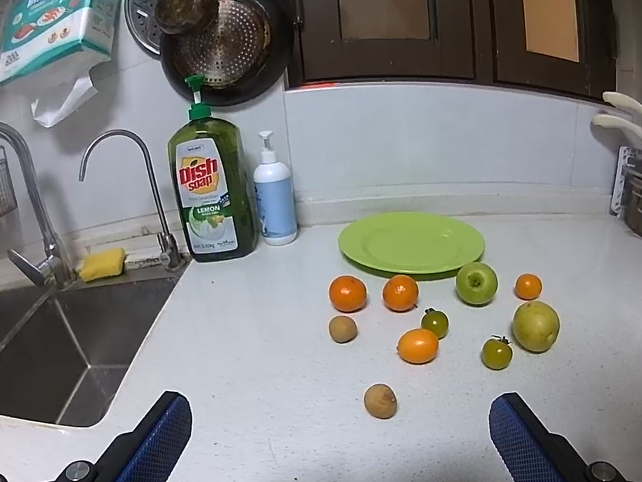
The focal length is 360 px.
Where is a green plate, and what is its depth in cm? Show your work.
Location: (411, 246)
Endpoints: (338, 238), (484, 251)
Apparent size = √((484 - 338)² + (251 - 238)²) = 147 px
Actual size ≈ 21.8 cm
Depth = focal length × actual size / apparent size = 360 × 21.8 / 147 = 53.4 cm
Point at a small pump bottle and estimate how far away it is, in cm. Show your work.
Location: (274, 202)
Endpoints: (255, 190), (293, 185)
Apparent size = √((293 - 255)² + (190 - 185)²) = 38 px
Actual size ≈ 6.0 cm
Depth = focal length × actual size / apparent size = 360 × 6.0 / 38 = 56.8 cm
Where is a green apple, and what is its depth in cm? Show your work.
Location: (475, 282)
Endpoints: (476, 262), (476, 306)
Apparent size = 306 - 262 = 44 px
Actual size ≈ 5.0 cm
Depth = focal length × actual size / apparent size = 360 × 5.0 / 44 = 40.9 cm
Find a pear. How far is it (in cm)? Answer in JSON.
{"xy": [536, 326], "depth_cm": 31.0}
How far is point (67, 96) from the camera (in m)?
0.424
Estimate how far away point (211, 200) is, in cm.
50.3
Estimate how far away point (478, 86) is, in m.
0.563
